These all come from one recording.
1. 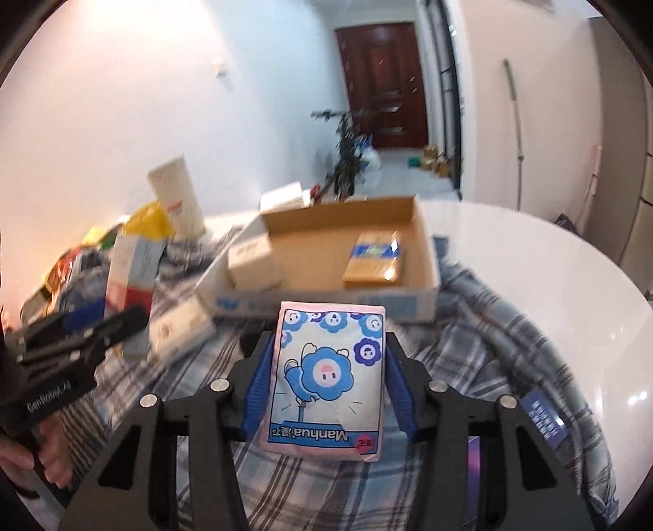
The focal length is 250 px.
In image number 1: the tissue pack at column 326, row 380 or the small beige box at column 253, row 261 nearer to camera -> tissue pack
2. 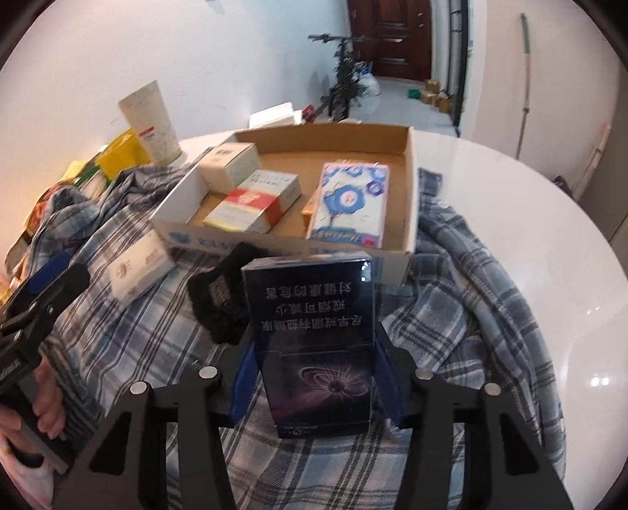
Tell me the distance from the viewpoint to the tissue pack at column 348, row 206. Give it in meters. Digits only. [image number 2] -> 0.16
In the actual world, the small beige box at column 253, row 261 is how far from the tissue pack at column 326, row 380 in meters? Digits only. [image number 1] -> 0.19
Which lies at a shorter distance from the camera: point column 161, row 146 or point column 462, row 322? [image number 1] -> point column 462, row 322
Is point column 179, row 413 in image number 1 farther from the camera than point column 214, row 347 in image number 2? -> no
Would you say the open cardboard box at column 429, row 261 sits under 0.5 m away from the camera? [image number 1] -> yes
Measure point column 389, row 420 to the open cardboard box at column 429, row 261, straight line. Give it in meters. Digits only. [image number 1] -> 0.14
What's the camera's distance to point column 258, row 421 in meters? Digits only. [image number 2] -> 0.13
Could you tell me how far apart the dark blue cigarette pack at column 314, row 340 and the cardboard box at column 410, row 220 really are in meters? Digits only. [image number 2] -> 0.11
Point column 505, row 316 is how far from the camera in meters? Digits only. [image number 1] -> 0.17
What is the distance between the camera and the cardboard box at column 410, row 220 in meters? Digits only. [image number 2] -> 0.15
